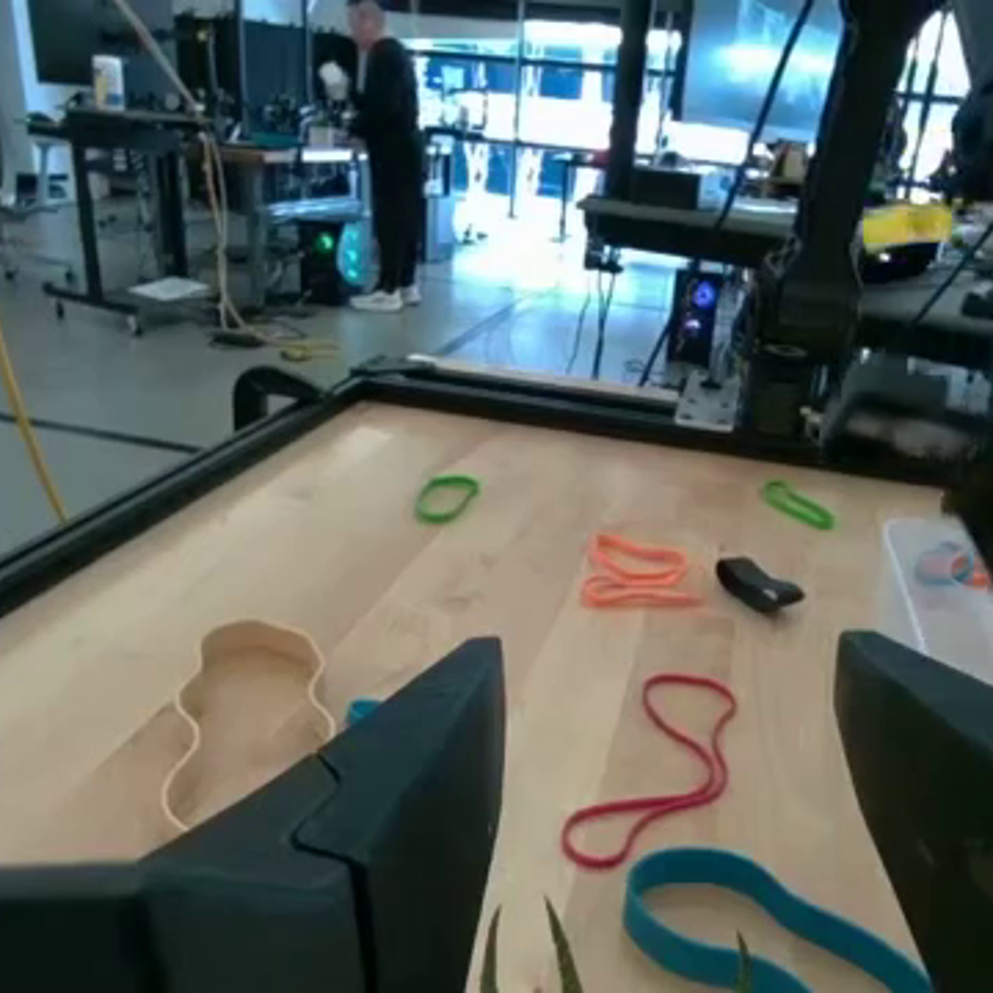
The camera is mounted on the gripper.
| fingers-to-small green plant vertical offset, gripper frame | 176 mm down |
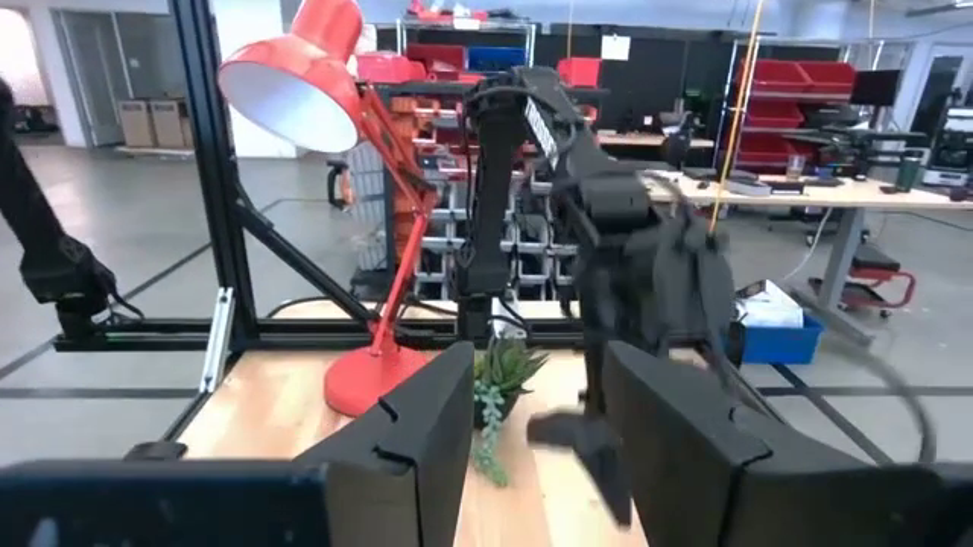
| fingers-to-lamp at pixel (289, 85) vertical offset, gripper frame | 62 mm up |
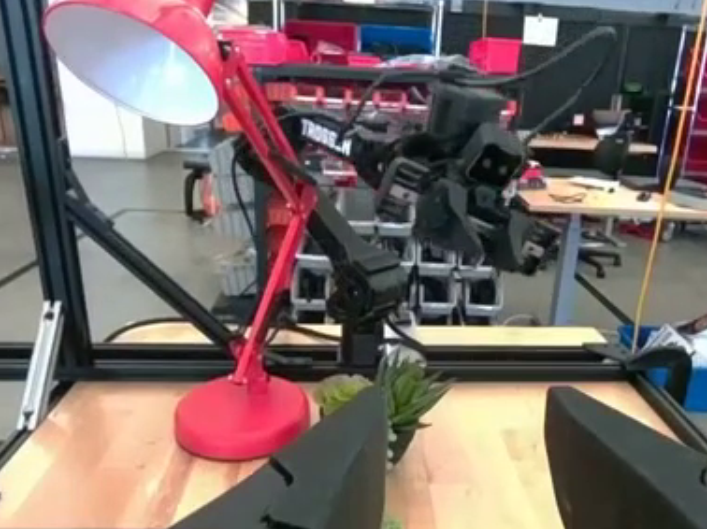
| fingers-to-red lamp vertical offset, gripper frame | 81 mm up |
